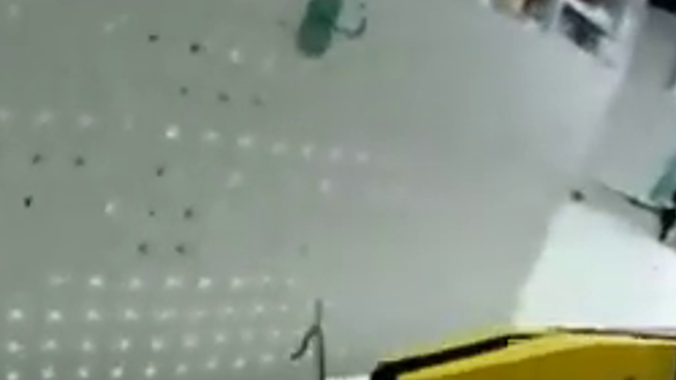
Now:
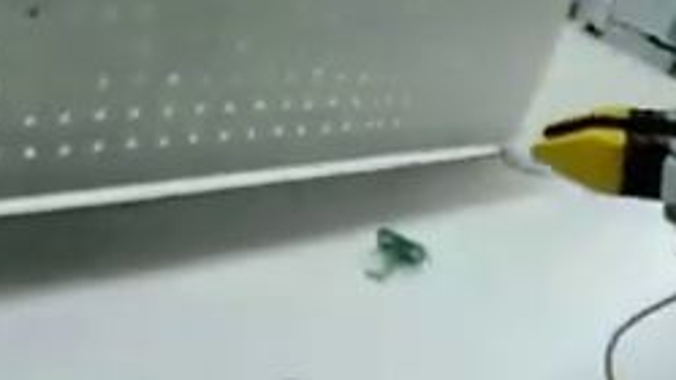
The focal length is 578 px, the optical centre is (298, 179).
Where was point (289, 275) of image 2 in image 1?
out of view
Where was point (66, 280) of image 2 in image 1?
out of view
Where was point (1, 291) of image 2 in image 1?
out of view
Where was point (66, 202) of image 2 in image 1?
out of view
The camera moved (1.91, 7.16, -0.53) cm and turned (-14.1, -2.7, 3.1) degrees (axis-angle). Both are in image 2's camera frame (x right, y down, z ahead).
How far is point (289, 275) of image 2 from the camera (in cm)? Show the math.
In image 1: out of view, so can't triangulate
Depth by eye ~ 41.2 cm
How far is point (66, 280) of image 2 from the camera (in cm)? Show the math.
In image 1: out of view, so can't triangulate
Depth by eye ~ 35.0 cm
